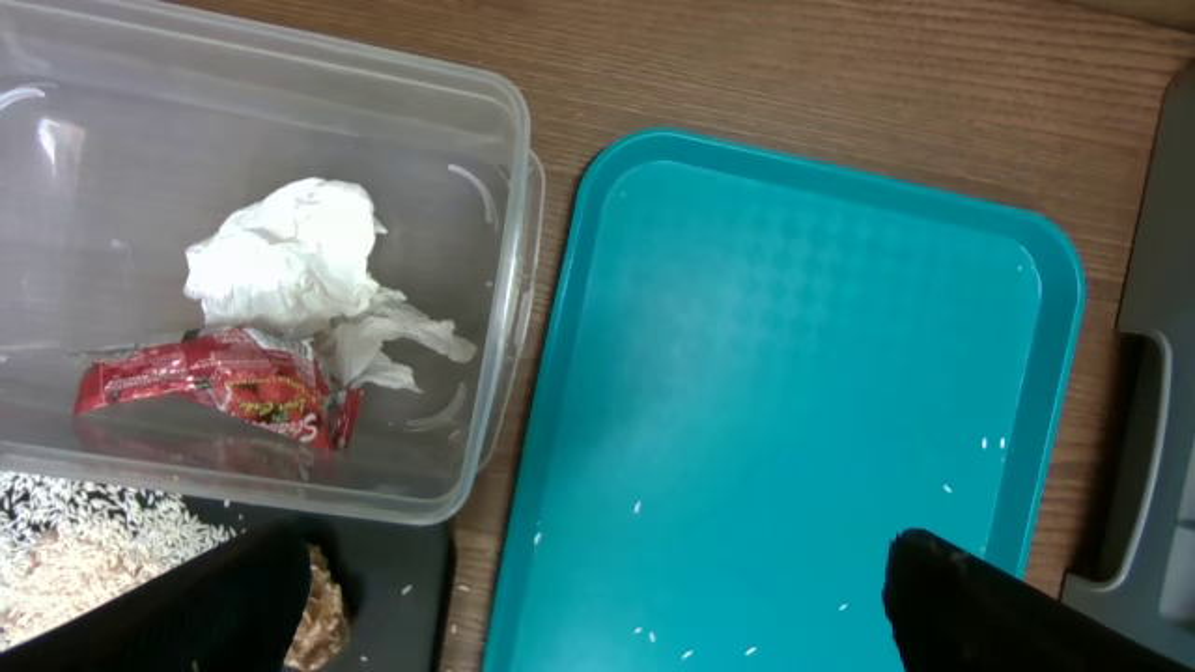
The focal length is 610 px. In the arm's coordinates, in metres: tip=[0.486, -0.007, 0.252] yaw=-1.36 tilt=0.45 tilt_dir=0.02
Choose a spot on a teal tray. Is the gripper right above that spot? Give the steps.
Teal tray: pixel (815, 333)
Going straight down, the gripper lands at: (555, 390)
Offset right in the image ≈ 0.152 m
Offset up in the image ≈ 0.034 m
Image right, in the arm's axes = (cos(yaw), sin(yaw)) = (cos(-1.36), sin(-1.36)) = (0.209, -0.978)
Image up, in the arm's axes = (-sin(yaw), cos(yaw)) = (0.978, 0.209)
Move = offset right · image right + offset up · image up = 0.152 · (0.209, -0.978) + 0.034 · (0.978, 0.209) = (0.065, -0.142) m
Goal = tip + move = (0.486, -0.007) + (0.065, -0.142) = (0.551, -0.149) m
Length of the move = √(0.065² + (-0.142)²) = 0.156 m
Lined up (within 0.02 m)? 0.156 ≥ 0.02, so no
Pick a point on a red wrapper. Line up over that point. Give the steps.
Red wrapper: pixel (247, 372)
Going straight down, the gripper lands at: (555, 390)
Offset right in the image ≈ -0.148 m
Offset up in the image ≈ 0.013 m
Image right, in the arm's axes = (cos(yaw), sin(yaw)) = (cos(-1.36), sin(-1.36)) = (0.209, -0.978)
Image up, in the arm's axes = (-sin(yaw), cos(yaw)) = (0.978, 0.209)
Move = offset right · image right + offset up · image up = -0.148 · (0.209, -0.978) + 0.013 · (0.978, 0.209) = (-0.018, 0.147) m
Goal = tip + move = (0.486, -0.007) + (-0.018, 0.147) = (0.468, 0.140) m
Length of the move = √((-0.018)² + 0.147²) = 0.148 m
Already lined up (within 0.02 m)? 0.148 ≥ 0.02, so no
